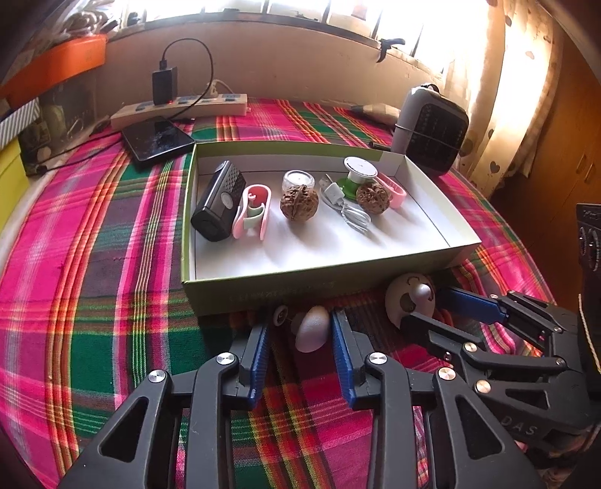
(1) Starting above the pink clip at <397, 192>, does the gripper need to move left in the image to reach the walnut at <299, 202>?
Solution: yes
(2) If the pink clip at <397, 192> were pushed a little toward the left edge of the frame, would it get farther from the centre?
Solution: no
